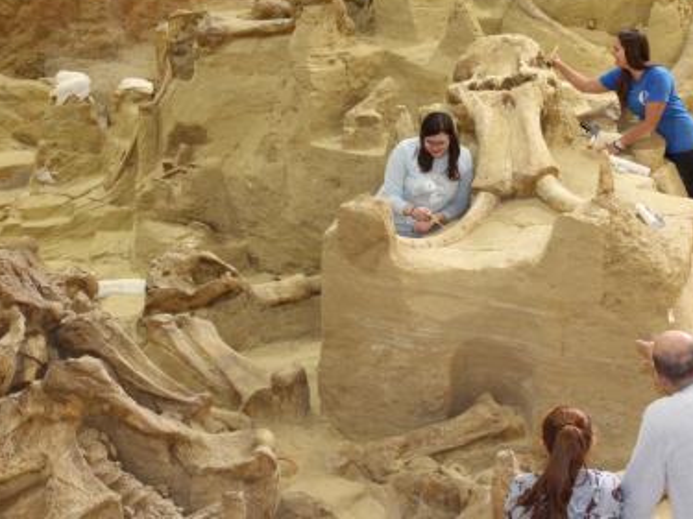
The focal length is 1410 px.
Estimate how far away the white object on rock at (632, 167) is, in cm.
785.5
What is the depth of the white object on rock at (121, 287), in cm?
907.0
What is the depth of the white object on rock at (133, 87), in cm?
1183.6
